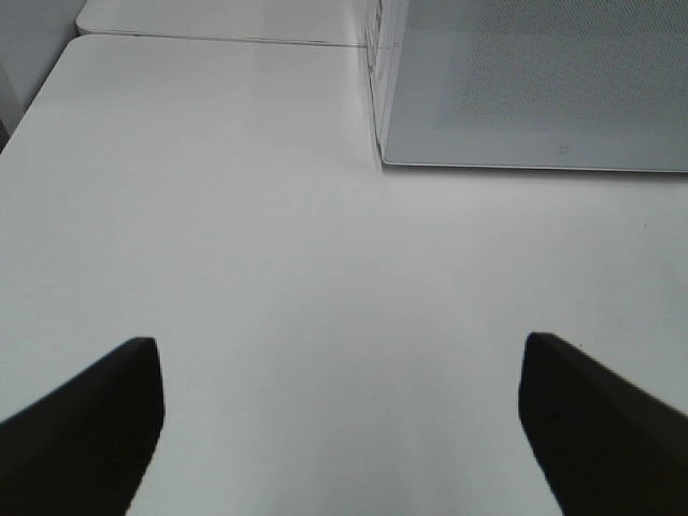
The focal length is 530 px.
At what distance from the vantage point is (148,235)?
446 mm

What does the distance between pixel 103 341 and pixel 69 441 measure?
1.056 feet

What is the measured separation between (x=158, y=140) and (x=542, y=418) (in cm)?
49.7

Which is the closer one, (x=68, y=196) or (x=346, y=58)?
(x=68, y=196)

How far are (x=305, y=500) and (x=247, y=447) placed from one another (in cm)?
4.8

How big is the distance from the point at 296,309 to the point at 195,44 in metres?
0.415

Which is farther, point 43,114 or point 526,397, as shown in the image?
point 43,114

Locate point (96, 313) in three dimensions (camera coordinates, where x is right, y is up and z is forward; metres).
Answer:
(-0.179, -0.058, 0.390)

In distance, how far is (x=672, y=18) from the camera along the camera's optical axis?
396 millimetres

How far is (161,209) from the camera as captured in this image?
1.538 feet

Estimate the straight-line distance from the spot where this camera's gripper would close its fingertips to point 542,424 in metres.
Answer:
0.044

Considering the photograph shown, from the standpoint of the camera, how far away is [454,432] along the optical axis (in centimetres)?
34.8

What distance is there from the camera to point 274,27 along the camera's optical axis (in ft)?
2.304

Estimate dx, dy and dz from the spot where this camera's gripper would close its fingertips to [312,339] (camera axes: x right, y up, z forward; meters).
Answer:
(-0.022, -0.045, 0.267)

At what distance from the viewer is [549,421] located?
4.25 inches

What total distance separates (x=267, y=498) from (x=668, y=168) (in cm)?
46.0

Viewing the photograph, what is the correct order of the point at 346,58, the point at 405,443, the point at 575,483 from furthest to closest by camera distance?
1. the point at 346,58
2. the point at 405,443
3. the point at 575,483

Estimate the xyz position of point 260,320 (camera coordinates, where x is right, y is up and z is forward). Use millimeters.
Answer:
(-61, -64, 396)

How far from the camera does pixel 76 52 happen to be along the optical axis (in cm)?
63.4

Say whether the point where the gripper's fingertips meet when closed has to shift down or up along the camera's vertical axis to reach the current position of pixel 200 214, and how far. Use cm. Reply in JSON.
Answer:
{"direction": "up", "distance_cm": 4.9}

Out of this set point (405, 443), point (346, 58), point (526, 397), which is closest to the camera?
point (526, 397)

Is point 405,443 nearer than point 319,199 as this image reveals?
Yes

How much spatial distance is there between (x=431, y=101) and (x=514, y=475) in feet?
0.931

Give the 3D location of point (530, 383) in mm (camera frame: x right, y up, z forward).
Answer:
(41, -32, 117)

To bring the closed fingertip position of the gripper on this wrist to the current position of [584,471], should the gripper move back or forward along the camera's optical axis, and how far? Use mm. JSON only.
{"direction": "back", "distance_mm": 25}

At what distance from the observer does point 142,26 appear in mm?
683

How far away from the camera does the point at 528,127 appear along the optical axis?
470mm
